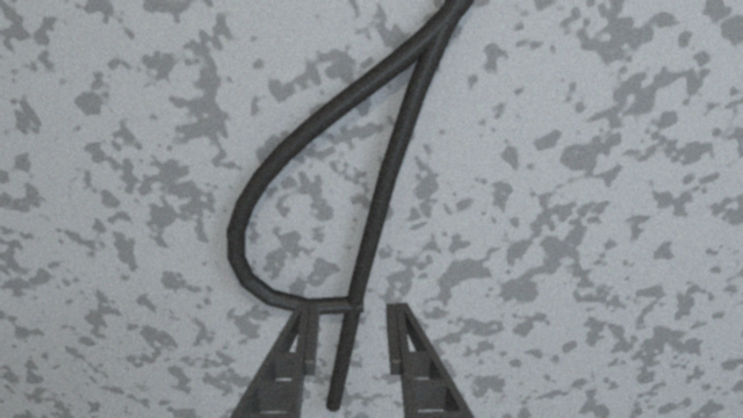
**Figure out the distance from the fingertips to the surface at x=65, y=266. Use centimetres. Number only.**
12.6

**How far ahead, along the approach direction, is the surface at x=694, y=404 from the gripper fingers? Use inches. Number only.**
2.0

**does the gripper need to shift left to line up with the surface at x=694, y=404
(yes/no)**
no

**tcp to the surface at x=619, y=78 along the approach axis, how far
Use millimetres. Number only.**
54

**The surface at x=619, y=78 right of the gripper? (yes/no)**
yes

